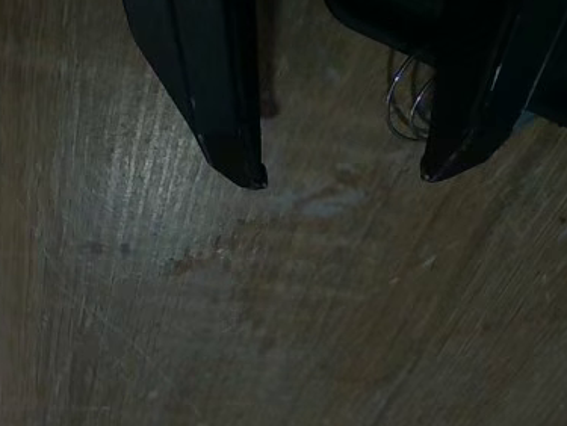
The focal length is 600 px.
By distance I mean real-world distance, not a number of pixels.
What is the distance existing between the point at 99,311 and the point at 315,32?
4.01 inches

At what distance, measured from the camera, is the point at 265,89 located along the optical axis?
143mm

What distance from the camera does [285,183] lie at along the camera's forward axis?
6.19 inches

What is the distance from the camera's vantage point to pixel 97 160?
0.149 metres

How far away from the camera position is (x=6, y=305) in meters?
0.173

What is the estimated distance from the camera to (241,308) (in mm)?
180

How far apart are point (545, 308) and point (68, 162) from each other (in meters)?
0.150

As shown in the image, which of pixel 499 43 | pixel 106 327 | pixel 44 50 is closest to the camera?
pixel 499 43

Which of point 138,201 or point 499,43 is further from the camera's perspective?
point 138,201

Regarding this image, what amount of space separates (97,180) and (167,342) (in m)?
0.060

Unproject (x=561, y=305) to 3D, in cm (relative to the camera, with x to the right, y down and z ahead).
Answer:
(9.0, 3.0, 19.0)

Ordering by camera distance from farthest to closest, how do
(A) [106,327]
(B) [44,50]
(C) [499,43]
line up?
(A) [106,327]
(B) [44,50]
(C) [499,43]

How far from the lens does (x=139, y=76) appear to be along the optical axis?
0.454 feet

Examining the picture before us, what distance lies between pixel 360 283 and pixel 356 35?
74 mm

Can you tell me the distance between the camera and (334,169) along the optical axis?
156 millimetres

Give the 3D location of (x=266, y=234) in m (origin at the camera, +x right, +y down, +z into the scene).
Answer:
(-0.005, 0.006, 0.166)

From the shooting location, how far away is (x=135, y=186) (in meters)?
0.155

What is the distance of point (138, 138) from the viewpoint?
14.7cm

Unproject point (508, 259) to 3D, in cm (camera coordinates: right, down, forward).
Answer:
(6.7, 1.4, 17.8)

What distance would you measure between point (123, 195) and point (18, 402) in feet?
0.300

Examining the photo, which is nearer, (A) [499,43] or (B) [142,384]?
(A) [499,43]

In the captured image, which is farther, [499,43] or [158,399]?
[158,399]

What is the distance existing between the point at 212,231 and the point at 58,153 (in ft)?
0.144
